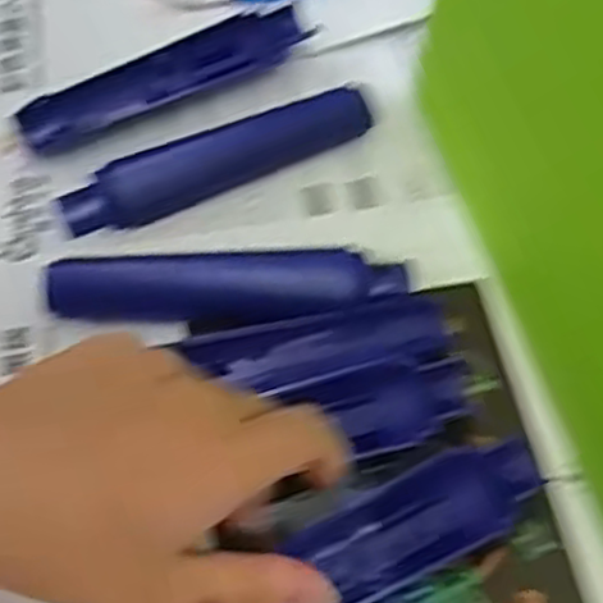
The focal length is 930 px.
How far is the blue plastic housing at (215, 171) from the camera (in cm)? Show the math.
Endpoints: (61, 215), (370, 111)
Real span ≈ 16.5 cm
Span in the image = √((370 - 61)² + (215 - 111)²) = 326 px
Depth = focal length × real span / span in the image = 930 × 16.5 / 326 = 47.1 cm
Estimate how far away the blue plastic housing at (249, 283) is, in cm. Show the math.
Endpoints: (46, 293), (410, 283)
Real span ≈ 17.1 cm
Span in the image = √((410 - 46)² + (293 - 283)²) = 364 px
Depth = focal length × real span / span in the image = 930 × 17.1 / 364 = 43.7 cm
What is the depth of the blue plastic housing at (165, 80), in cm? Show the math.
Endpoints: (20, 135), (300, 23)
Real span ≈ 16.5 cm
Span in the image = √((300 - 20)² + (135 - 23)²) = 302 px
Depth = focal length × real span / span in the image = 930 × 16.5 / 302 = 50.8 cm
